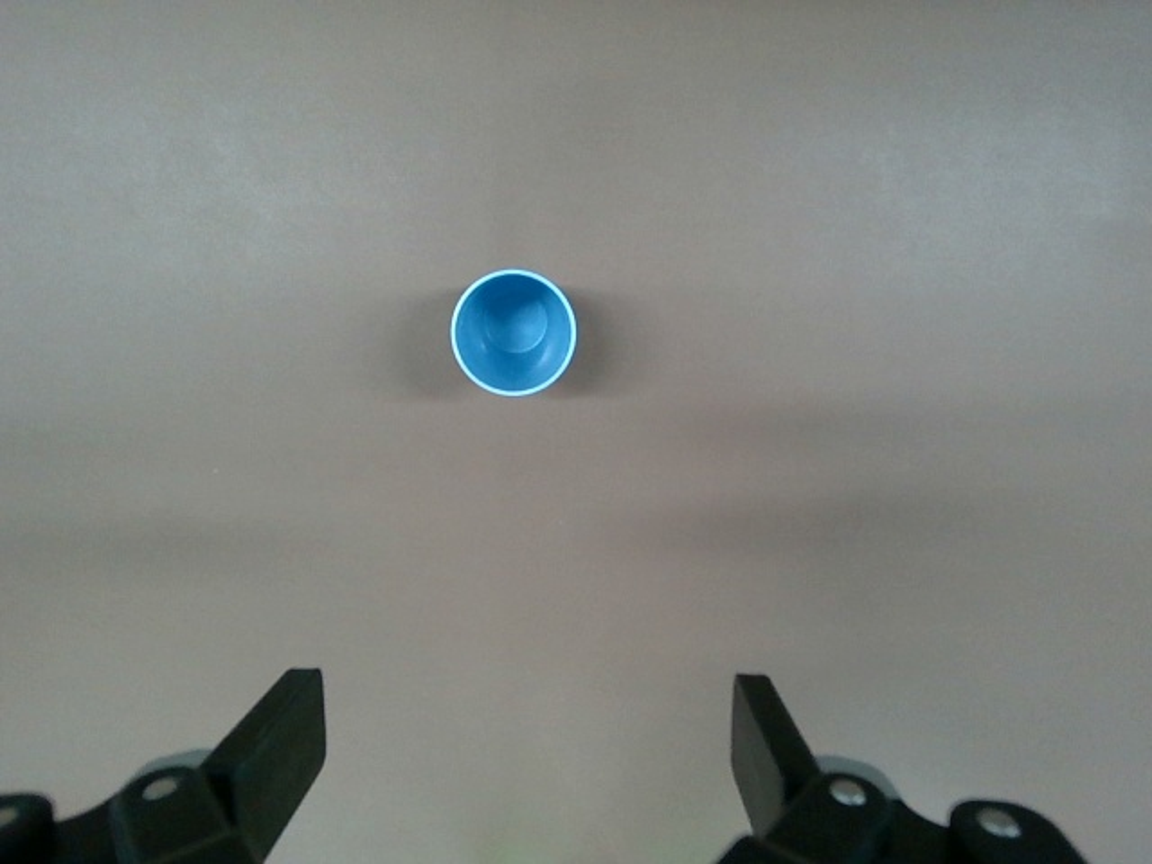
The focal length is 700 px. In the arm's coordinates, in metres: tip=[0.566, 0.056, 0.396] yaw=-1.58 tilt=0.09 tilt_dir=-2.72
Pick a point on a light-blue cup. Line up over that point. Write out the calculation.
Light-blue cup: pixel (513, 323)
Spot straight below the gripper: (541, 409)
Gap right in the image ≈ -0.020 m
Gap up in the image ≈ 0.069 m
Image right, in the arm's axes = (cos(yaw), sin(yaw)) = (cos(-1.58), sin(-1.58)) = (-0.009, -1.000)
Image up, in the arm's axes = (-sin(yaw), cos(yaw)) = (1.000, -0.009)
Move = gap right * image right + gap up * image up = -0.020 * (-0.009, -1.000) + 0.069 * (1.000, -0.009) = (0.069, 0.019) m
Target = tip + move = (0.566, 0.056) + (0.069, 0.019) = (0.635, 0.075) m
Length of the move = sqrt(0.069^2 + 0.019^2) = 0.072 m
Lined up already (within 0.02 m)? 0.072 >= 0.02, so no
